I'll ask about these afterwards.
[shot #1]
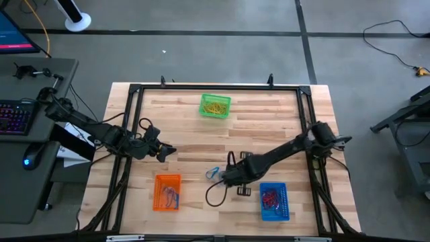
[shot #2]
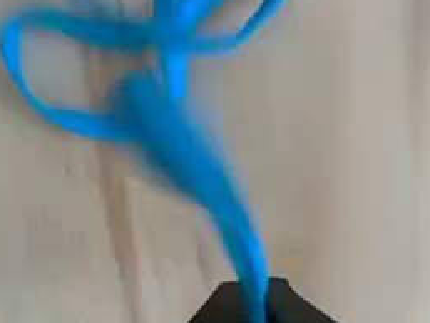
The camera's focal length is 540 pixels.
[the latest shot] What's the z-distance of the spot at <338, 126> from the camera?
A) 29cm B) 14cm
B)
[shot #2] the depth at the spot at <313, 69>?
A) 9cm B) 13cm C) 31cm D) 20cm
B)
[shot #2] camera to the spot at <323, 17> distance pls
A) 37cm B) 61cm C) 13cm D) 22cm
C)
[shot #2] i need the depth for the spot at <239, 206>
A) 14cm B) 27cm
A)
